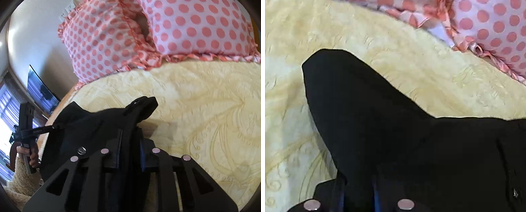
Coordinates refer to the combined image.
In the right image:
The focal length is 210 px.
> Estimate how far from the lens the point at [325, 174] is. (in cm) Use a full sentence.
In this image, the depth of the point at [325, 174] is roughly 13 cm.
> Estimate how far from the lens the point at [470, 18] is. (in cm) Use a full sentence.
In this image, the depth of the point at [470, 18] is roughly 38 cm.
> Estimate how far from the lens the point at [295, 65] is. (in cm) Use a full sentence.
In this image, the depth of the point at [295, 65] is roughly 17 cm.
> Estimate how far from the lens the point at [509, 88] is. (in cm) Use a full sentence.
In this image, the depth of the point at [509, 88] is roughly 41 cm.
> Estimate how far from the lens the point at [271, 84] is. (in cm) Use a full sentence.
In this image, the depth of the point at [271, 84] is roughly 15 cm.
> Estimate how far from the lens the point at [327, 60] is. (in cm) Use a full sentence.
In this image, the depth of the point at [327, 60] is roughly 16 cm.
